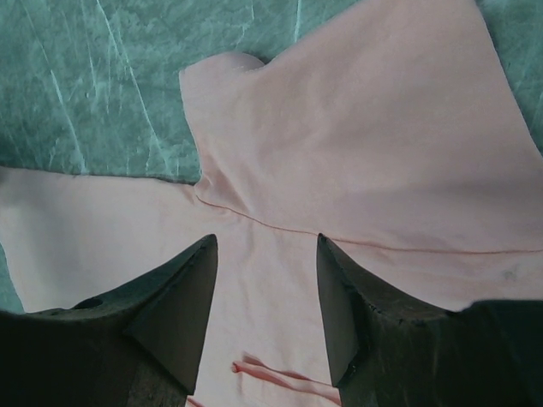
> Camera-to-point (x=395, y=262) range? Tell me briefly.
Point (x=395, y=262) sits about 19.7 cm away.
> Point (x=65, y=139) farther than point (x=412, y=68) by? Tell me briefly.
By about 17.3 cm.
> Could you estimate how far point (x=247, y=176) is from the camera? Tell me briefly.
23.5 cm from the camera.
> What's the spatial distance between point (x=412, y=68) and point (x=108, y=256)? Tell me briefly.
About 33.1 cm apart.
> Q: distance between point (x=267, y=27) and point (x=65, y=139)? Tell me briefly.
Approximately 25.1 cm.
> How far is point (x=395, y=262) to point (x=447, y=76)? Tell me briefly.
approx 10.4 cm
> distance camera point (x=108, y=256)
Tell me briefly.
That's 35.5 cm.
